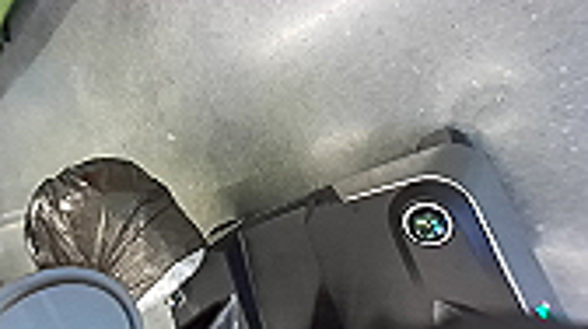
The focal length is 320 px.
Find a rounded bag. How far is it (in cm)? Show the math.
Location: (110, 218)
Opposite edges: (58, 175), (149, 286)
Size in the image = √((149 − 58)² + (286 − 175)²) = 144 px
Real size ≈ 26.9 cm
Depth = focal length × real size / size in the image = 320 × 26.9 / 144 = 59.8 cm
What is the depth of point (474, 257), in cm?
34.8
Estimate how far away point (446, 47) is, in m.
0.57
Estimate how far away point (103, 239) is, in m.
0.57
